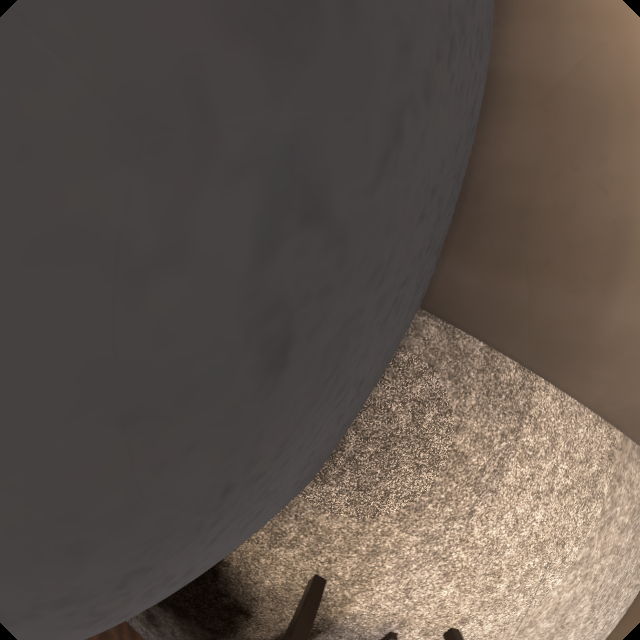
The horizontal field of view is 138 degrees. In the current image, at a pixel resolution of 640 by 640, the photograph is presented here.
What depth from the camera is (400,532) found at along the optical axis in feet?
2.903

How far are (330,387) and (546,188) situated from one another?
0.682 m

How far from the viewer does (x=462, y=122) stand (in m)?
0.251

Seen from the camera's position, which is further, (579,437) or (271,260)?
(579,437)

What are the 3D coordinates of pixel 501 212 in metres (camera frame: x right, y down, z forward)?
(0.506, -0.300, 0.577)

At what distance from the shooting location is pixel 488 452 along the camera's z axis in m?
0.959

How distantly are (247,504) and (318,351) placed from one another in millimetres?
198

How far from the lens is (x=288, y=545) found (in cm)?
92.5

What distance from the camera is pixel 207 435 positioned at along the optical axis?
0.099 metres

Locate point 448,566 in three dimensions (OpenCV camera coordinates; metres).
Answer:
(0.604, 1.158, 0.754)

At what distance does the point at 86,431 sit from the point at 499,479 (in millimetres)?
1436

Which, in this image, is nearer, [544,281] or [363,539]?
[544,281]

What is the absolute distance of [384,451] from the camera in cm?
105.9

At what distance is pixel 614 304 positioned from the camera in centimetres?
45.8

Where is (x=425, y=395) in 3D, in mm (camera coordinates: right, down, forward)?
(488, 349, 1128)

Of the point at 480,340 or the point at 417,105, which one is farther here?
the point at 480,340

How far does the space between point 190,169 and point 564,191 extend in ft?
2.469

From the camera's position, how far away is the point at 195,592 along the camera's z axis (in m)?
0.805

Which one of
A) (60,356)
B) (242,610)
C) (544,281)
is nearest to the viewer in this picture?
(60,356)

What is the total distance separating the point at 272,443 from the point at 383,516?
112.3cm

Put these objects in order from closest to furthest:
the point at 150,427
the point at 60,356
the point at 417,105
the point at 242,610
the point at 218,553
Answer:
the point at 60,356 → the point at 150,427 → the point at 417,105 → the point at 218,553 → the point at 242,610

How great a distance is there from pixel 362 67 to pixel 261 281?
0.087 m

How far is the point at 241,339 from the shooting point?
3.55 inches
